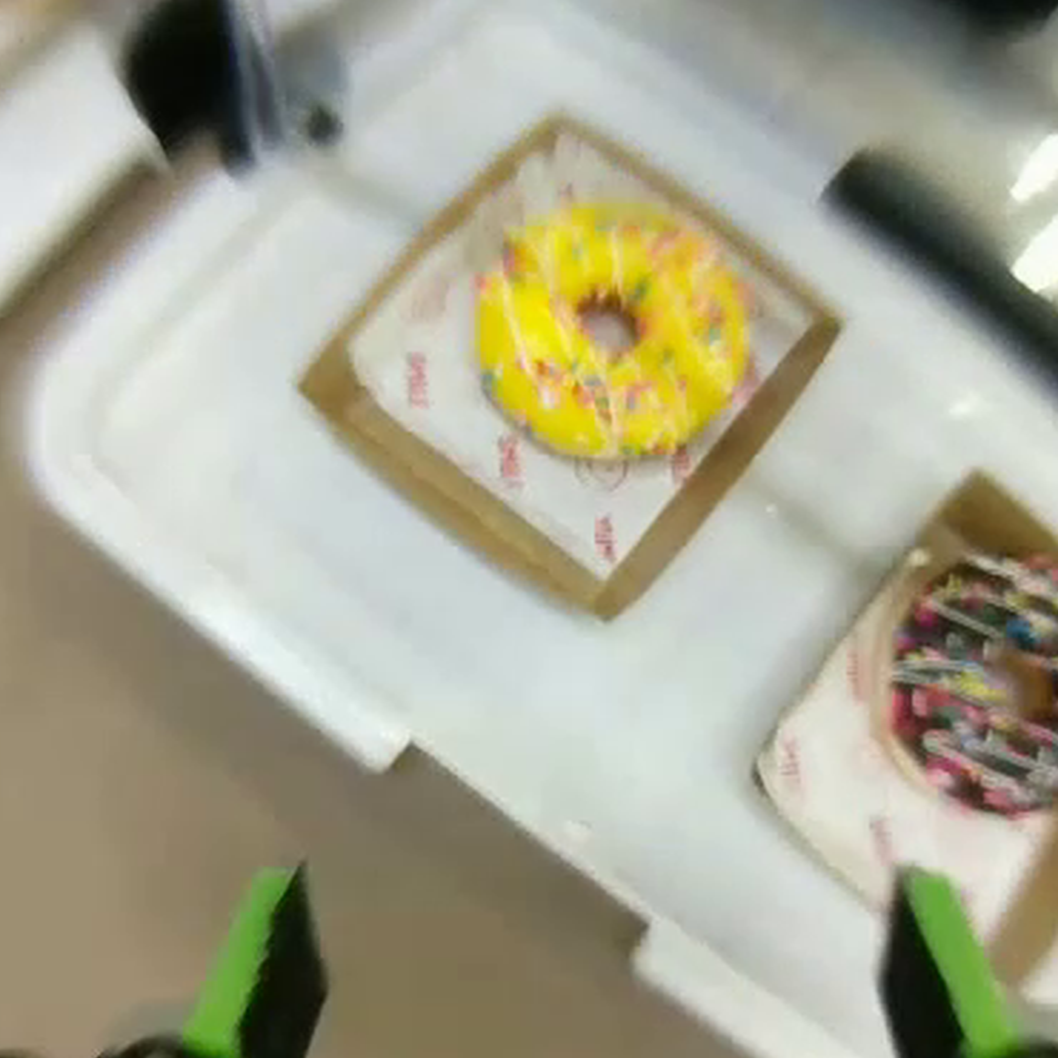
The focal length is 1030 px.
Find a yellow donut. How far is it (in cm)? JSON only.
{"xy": [590, 398], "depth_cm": 32.3}
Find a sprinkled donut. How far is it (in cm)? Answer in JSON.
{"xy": [1010, 693], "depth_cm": 32.1}
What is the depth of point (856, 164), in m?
0.166
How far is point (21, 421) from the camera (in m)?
0.340
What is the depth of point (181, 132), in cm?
34.5
